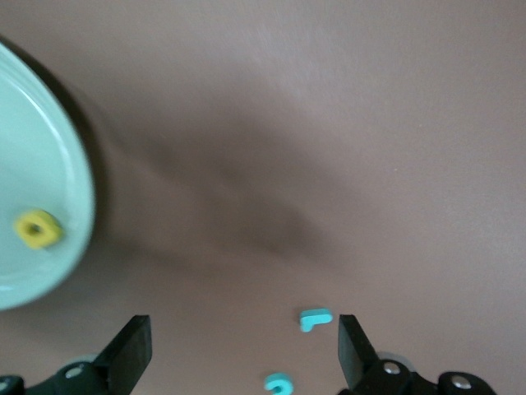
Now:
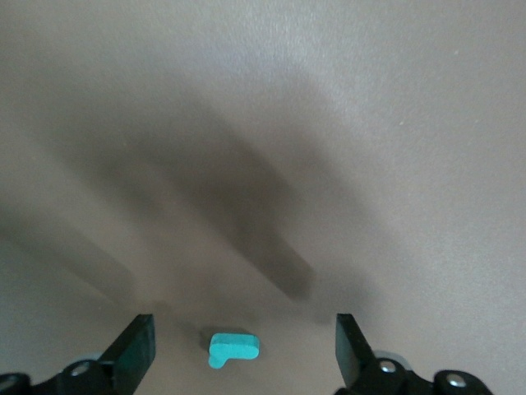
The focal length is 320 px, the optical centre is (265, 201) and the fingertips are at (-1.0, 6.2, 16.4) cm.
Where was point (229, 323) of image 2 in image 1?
[310, 303]
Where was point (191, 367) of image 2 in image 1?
[290, 334]
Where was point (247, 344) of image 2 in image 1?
[323, 313]
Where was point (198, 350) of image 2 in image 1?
[292, 323]
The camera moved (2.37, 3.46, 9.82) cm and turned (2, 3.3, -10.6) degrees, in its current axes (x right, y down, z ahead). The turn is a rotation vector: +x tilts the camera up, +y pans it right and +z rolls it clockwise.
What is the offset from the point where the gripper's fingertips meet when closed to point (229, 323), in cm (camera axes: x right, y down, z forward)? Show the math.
Match in image 1: (310, 303)
Lens distortion: small
Without the rotation = (310, 303) rotated by (-2, -3.3, 10.6) degrees = (271, 320)
Disparity in x = 271 - 229 = 42 px
Pixels from centre = 271 - 265 = 6 px
Depth = (focal length × move right - pixels from centre × move ahead) / disparity = (320 × 2.37 - 6 × 9.82) / 42 = (758.4 - 58.92) / 42 = 699.48 / 42 = 16.7 cm
Right of the camera = (x - centre x) × depth / focal length = (229 - 265) × 16.7 / 320 = -1.9 cm
Down from the camera = (y - centre y) × depth / focal length = (323 - 201) × 16.7 / 320 = 6.4 cm
From the fingertips = (right, down, depth) - fingertips = (-1.9, 6.4, 16.7) - (-1.0, 6.2, 16.4) = (-0.9, 0.2, 0.3) cm
Between the fingers? yes
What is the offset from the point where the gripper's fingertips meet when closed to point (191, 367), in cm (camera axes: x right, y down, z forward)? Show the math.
Match in image 1: (290, 334)
Lens distortion: small
Without the rotation = (290, 334) rotated by (-2, -3.3, 10.6) degrees = (246, 348)
Disparity in x = 246 - 191 = 55 px
Pixels from centre = 246 - 265 = -19 px
Depth = (focal length × move right - pixels from centre × move ahead) / disparity = (320 × 2.37 - (-19) × 9.82) / 55 = (758.4 - (-186.58)) / 55 = 944.98 / 55 = 17.2 cm
Right of the camera = (x - centre x) × depth / focal length = (191 - 265) × 17.2 / 320 = -4.0 cm
Down from the camera = (y - centre y) × depth / focal length = (367 - 201) × 17.2 / 320 = 8.9 cm
From the fingertips = (right, down, depth) - fingertips = (-4.0, 8.9, 17.2) - (-1.0, 6.2, 16.4) = (-3.0, 2.7, 0.8) cm
Between the fingers? no
